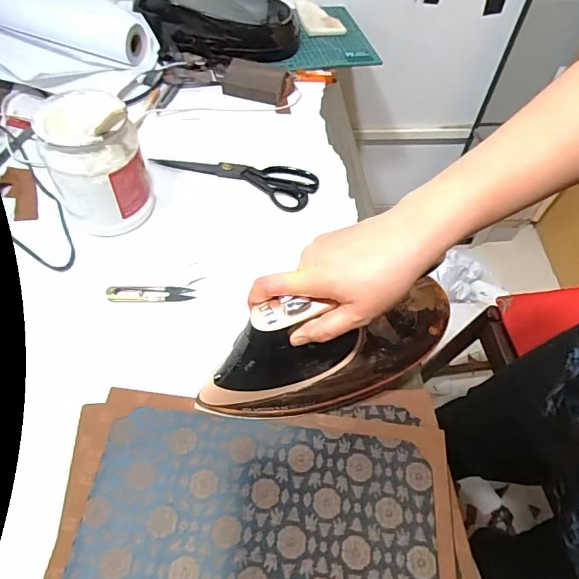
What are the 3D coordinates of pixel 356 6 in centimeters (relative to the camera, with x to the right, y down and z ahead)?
(15.3, -64.9, 105.6)

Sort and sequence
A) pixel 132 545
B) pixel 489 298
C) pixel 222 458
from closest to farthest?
1. pixel 132 545
2. pixel 222 458
3. pixel 489 298

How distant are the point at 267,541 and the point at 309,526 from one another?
37 mm

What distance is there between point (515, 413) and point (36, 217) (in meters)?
0.770

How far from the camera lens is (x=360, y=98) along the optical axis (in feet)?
4.064

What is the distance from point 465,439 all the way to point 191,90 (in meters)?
0.764

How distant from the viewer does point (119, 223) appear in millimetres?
625

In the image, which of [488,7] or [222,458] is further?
[488,7]

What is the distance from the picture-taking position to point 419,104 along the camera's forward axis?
1274mm

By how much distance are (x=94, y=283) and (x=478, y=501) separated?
1.054m

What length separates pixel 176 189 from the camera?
67.6 cm

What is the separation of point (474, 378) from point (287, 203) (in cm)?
85.1

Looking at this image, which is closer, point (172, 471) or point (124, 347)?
point (172, 471)

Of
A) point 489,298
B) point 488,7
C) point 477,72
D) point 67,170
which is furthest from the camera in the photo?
point 489,298

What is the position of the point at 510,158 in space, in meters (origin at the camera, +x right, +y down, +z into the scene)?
(0.155, -0.092, 0.323)

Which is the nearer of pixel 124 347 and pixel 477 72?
pixel 124 347

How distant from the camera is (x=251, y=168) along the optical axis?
2.270 ft

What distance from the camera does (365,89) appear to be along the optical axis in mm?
1218

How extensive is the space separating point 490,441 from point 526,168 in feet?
1.867

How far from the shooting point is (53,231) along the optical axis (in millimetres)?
610

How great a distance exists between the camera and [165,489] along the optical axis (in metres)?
0.401

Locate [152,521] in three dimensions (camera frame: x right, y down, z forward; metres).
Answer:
(-0.115, 0.195, 0.387)

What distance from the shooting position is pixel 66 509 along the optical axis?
0.391 metres
